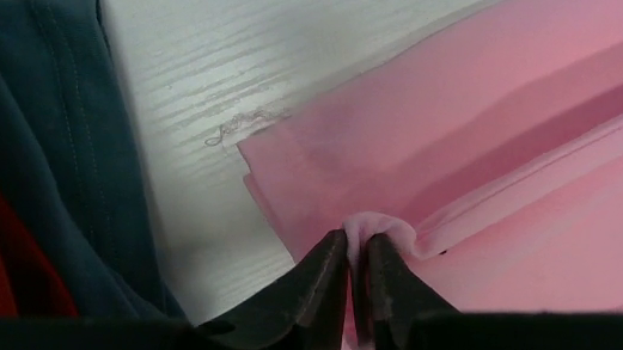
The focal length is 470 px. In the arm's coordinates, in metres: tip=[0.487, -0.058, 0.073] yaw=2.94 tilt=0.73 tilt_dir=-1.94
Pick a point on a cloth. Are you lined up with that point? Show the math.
Cloth: at (565, 142)
Spot straight below the gripper: (358, 242)
Error right in the picture ~ 0.091 m
Error up in the picture ~ 0.028 m
Picture right, in the arm's axes = (cos(yaw), sin(yaw)) = (cos(2.94), sin(2.94)) = (-0.980, 0.200)
Picture up, in the arm's axes = (-sin(yaw), cos(yaw)) = (-0.200, -0.980)
Move = error right * picture right + error up * picture up = 0.091 * (-0.980, 0.200) + 0.028 * (-0.200, -0.980) = (-0.095, -0.009) m
Goal = tip + move = (0.487, -0.058) + (-0.095, -0.009) = (0.392, -0.067) m
Distance to move = sqrt((-0.095)**2 + (-0.009)**2) = 0.095 m
Lined up (within 0.02 m)? 0.095 >= 0.02, so no
